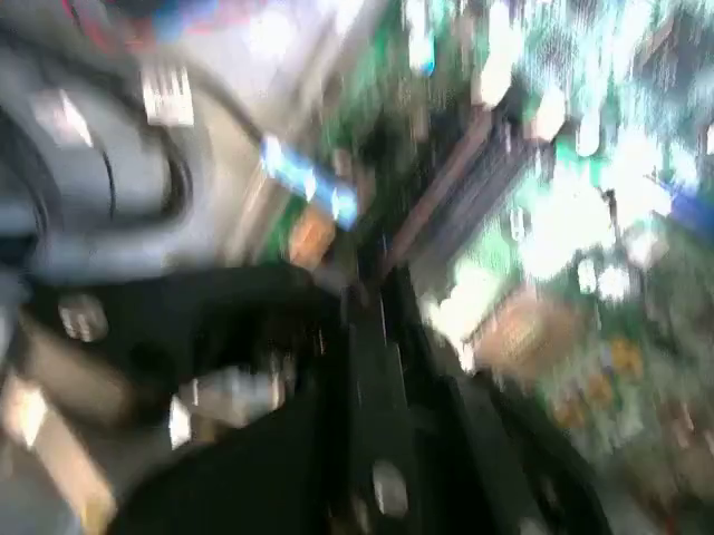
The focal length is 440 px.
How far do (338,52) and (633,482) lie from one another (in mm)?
275

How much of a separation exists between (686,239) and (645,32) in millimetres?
84

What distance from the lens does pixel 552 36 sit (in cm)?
13.7

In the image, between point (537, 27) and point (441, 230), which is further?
point (441, 230)

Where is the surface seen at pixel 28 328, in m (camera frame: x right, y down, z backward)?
(-0.047, 0.009, -0.063)

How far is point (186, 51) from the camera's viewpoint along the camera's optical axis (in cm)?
15.0

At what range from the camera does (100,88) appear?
15.4cm

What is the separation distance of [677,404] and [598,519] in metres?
0.19

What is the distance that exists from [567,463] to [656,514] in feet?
0.60

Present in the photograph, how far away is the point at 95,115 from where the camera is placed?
0.16 meters

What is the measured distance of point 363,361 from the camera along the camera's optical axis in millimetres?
84

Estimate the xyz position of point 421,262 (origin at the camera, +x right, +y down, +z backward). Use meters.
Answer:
(0.025, -0.002, -0.173)

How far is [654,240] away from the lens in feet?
0.57

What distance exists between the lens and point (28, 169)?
5.52 inches

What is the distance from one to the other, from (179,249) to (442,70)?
12.8cm

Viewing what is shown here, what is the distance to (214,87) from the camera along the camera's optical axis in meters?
0.16

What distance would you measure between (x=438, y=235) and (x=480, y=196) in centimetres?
2.1

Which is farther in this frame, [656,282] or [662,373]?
[662,373]

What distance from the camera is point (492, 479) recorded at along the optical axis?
6.7 cm

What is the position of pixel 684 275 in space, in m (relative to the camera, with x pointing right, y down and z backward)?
(0.138, 0.004, -0.183)

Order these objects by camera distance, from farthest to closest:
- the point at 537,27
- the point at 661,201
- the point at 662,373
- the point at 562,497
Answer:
the point at 662,373, the point at 661,201, the point at 537,27, the point at 562,497

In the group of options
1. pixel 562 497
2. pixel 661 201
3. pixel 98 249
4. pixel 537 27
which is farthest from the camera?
pixel 98 249
